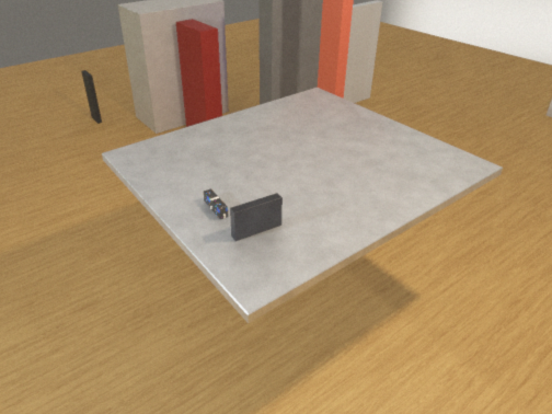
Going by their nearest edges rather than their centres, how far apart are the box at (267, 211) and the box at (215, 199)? 7.5 centimeters.
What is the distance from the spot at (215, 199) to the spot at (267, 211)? 16.9 centimeters.
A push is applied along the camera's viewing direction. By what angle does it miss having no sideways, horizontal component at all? 54°.
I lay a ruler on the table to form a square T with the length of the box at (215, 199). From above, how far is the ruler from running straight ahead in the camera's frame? 57°.
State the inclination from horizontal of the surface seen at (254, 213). 89°.
